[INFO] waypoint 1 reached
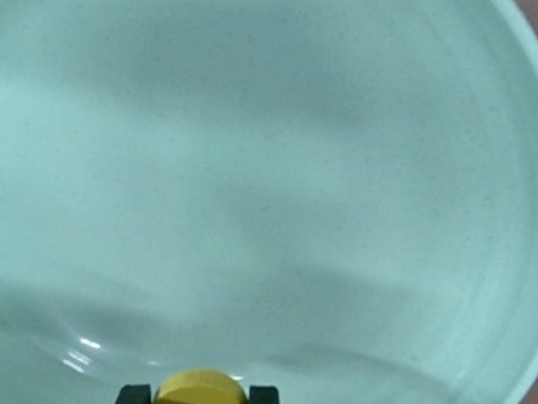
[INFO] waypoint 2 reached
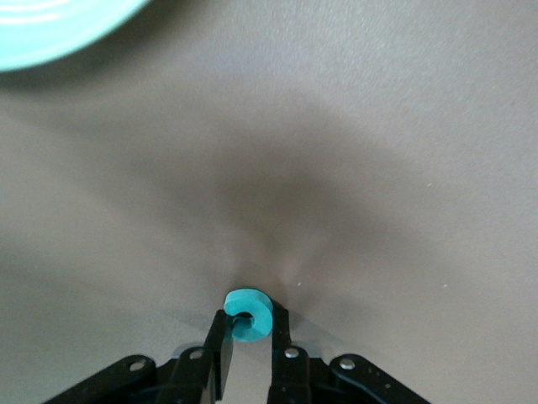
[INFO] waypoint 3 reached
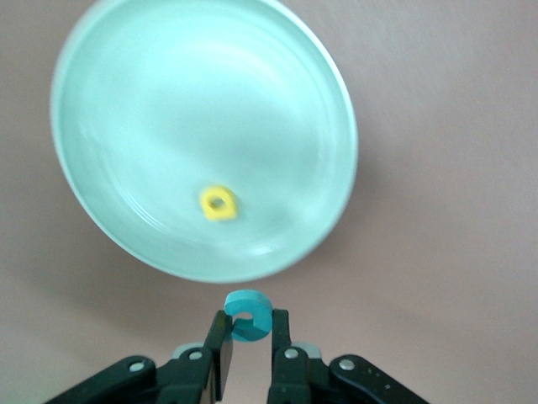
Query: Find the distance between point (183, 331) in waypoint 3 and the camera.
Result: roughly 0.309 m
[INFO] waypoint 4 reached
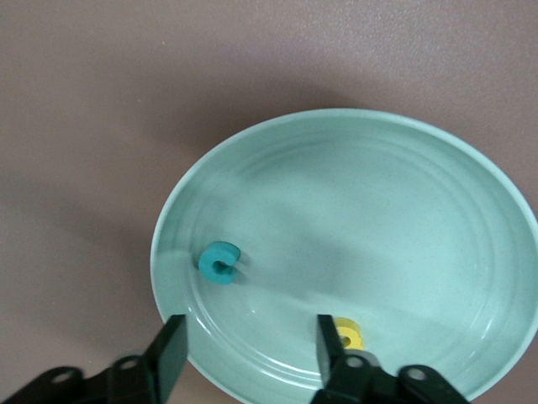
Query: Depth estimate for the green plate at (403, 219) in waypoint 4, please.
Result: roughly 0.169 m
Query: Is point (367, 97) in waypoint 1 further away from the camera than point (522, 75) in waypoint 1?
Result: yep
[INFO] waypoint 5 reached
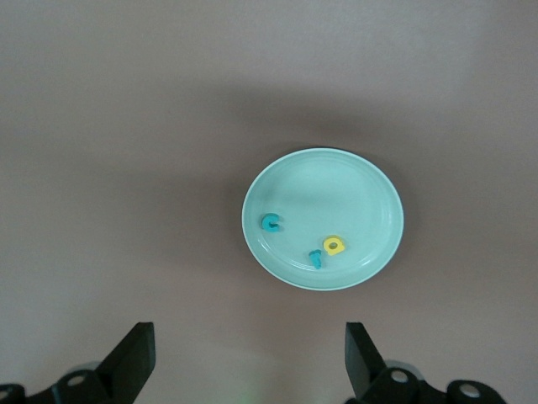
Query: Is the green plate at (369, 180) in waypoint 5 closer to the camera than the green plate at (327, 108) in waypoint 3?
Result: nope
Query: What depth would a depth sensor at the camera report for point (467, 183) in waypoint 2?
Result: roughly 0.131 m
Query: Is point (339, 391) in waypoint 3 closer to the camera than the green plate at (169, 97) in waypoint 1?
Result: yep
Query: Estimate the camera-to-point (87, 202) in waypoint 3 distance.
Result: roughly 0.232 m
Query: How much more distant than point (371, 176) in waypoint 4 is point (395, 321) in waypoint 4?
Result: roughly 0.032 m
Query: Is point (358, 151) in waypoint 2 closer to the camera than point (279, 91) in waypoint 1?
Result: yep
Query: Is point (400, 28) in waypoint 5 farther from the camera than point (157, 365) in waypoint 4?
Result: yep
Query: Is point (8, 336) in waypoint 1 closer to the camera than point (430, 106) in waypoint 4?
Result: nope
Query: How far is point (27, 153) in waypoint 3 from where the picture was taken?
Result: roughly 0.250 m
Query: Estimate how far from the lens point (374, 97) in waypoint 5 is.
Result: roughly 0.358 m
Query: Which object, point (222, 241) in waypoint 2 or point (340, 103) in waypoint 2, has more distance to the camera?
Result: point (222, 241) in waypoint 2
